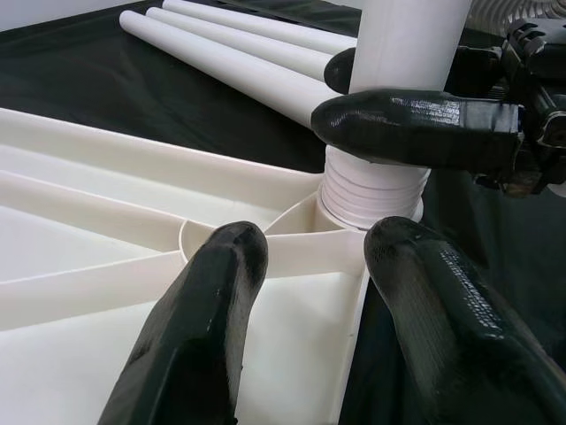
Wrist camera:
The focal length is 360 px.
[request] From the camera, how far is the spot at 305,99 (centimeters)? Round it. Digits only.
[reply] 26
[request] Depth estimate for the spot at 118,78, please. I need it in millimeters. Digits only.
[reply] 392
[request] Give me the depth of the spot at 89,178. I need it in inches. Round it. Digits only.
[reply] 10
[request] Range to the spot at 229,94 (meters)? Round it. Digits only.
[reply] 0.35
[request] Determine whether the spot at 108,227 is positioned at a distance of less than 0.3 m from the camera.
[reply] yes
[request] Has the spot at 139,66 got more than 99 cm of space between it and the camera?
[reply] no
